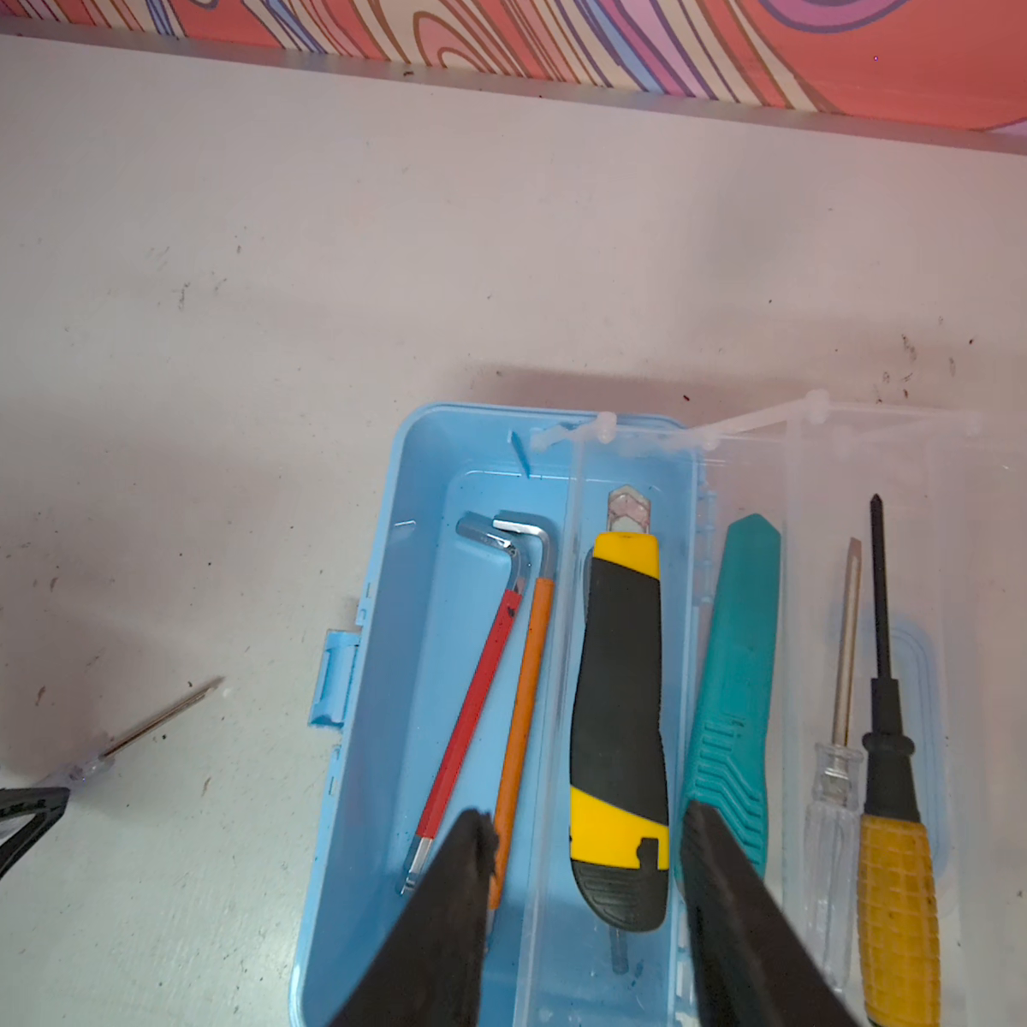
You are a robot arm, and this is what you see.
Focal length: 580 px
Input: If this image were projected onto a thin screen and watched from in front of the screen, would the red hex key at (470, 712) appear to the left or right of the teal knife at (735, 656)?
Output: left
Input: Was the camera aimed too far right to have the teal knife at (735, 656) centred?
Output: no
